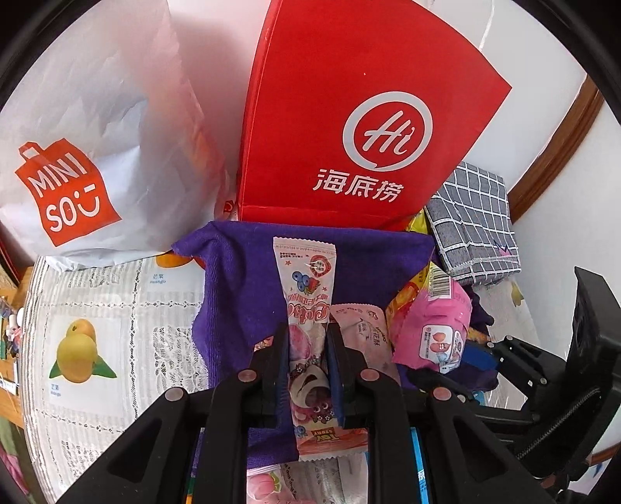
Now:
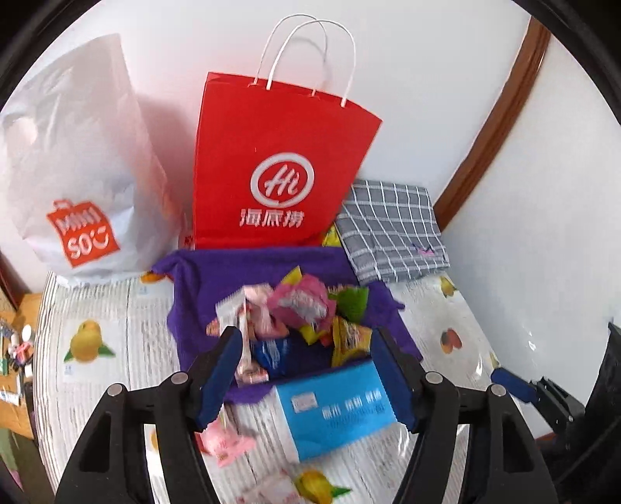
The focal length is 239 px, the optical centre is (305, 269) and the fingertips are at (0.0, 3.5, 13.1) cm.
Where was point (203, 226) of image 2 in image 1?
[257, 187]
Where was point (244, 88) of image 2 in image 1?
out of view
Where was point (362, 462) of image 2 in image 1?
out of view
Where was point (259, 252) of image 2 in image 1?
[330, 233]
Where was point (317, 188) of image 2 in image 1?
[429, 151]
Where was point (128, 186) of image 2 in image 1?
[131, 109]
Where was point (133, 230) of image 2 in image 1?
[139, 187]
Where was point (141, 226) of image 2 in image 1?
[155, 181]
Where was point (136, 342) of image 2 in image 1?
[145, 358]
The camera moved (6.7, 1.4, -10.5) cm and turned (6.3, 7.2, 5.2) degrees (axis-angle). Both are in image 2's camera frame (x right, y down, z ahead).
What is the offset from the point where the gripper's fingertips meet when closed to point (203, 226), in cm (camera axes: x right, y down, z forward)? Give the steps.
Match in image 1: (257, 187)
Lens distortion: too large to triangulate
Depth by eye: about 30.8 cm
Right of the camera: about -14.2 cm
Down from the camera: about -6.0 cm
Offset = (right, down, depth) - fingertips = (-14.2, -6.0, 30.8) - (0.0, 3.5, 13.1) = (-14.2, -9.5, 17.7) cm
Is that point where the fingertips would close? no
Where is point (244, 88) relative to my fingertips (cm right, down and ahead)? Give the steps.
Match in image 1: out of view, so can't triangulate
Depth by eye: about 17.8 cm
Right of the camera: about -6.0 cm
Down from the camera: about -17.7 cm
Offset = (right, down, depth) - fingertips = (-6.0, -17.7, 17.8) - (0.0, 3.5, 13.1) = (-6.0, -21.2, 4.7) cm
Is that point where the fingertips would close? no
